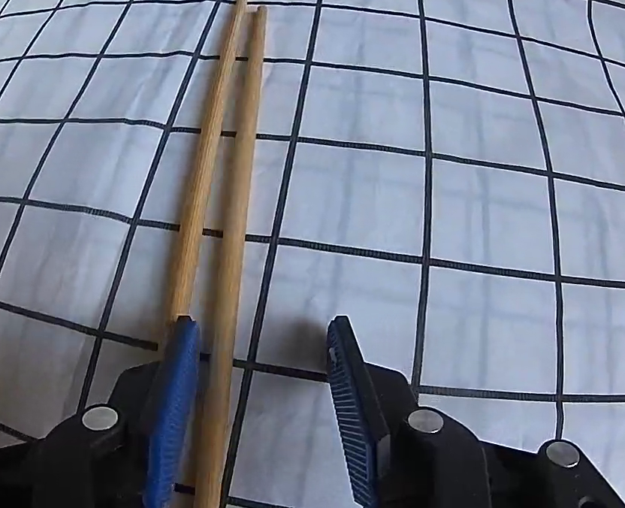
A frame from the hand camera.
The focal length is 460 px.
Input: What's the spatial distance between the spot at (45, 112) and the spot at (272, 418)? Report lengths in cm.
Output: 15.2
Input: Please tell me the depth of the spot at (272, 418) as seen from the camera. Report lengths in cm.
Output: 12.1
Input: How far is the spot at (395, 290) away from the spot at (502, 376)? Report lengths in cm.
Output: 4.2
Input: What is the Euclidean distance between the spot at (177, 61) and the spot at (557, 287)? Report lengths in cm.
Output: 16.7
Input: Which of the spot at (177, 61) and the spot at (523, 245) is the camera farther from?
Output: spot at (177, 61)
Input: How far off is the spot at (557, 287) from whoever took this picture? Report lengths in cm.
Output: 13.7
